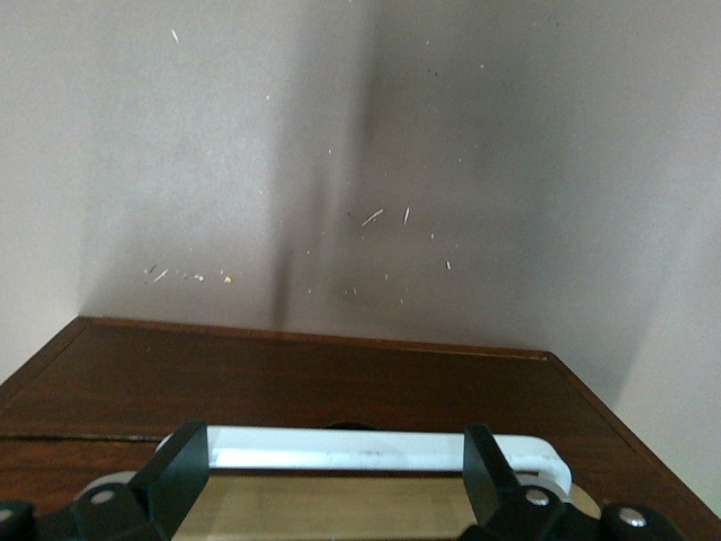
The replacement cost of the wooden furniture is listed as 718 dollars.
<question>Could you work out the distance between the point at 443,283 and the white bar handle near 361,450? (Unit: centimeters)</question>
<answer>About 16.6cm.</answer>
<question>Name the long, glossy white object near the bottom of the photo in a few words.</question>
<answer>A white bar, like a handle</answer>
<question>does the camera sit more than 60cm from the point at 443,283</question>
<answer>No.</answer>
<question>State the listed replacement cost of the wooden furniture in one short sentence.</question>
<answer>The listed replacement cost is 718 dollars.</answer>
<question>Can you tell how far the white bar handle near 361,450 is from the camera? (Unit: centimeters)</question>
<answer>About 17.0cm.</answer>
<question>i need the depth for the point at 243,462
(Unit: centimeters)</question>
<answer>About 16.2cm.</answer>
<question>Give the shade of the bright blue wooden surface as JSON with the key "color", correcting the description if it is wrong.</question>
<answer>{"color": "dark brown, not bright blue"}</answer>
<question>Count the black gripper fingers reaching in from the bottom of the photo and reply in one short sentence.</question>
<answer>There are two black gripper fingers.</answer>
